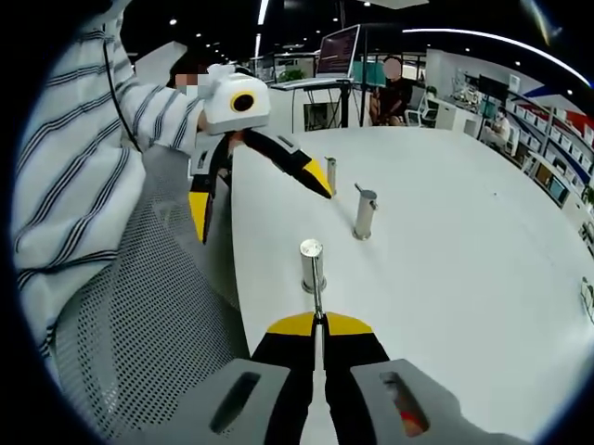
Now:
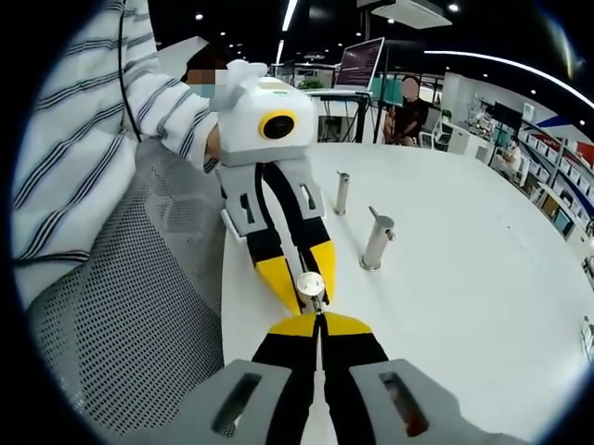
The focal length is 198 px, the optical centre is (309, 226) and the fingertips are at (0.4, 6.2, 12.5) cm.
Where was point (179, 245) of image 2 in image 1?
[191, 243]
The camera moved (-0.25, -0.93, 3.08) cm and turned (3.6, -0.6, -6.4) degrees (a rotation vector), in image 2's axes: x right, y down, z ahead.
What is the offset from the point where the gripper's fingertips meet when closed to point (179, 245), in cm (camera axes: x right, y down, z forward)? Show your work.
In image 1: (191, 243)
Lens distortion: too large to triangulate
Depth by eye ≈ 20.3 cm
Right of the camera ≈ -16.0 cm
Down from the camera ≈ 2.2 cm
From the fingertips = (right, down, depth) - fingertips = (-16.0, 2.2, 20.3) - (0.4, 6.2, 12.5) = (-16.4, -4.0, 7.8) cm
Between the fingers? no
